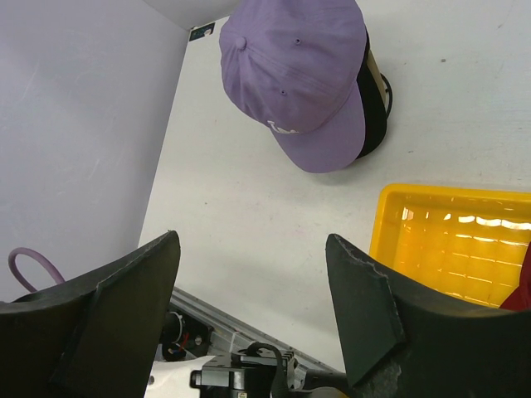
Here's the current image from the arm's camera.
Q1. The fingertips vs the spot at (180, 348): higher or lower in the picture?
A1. In the picture, the fingertips appear higher than the spot at (180, 348).

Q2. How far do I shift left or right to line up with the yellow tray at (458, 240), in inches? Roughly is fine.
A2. Just about 10 in right.

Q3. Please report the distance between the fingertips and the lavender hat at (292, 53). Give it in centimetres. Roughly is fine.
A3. 28 cm in a straight line.

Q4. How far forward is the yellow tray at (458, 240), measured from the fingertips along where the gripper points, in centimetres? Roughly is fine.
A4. Around 15 cm forward.

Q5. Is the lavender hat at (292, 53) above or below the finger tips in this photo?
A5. In the photo, the lavender hat at (292, 53) is above the finger tips.

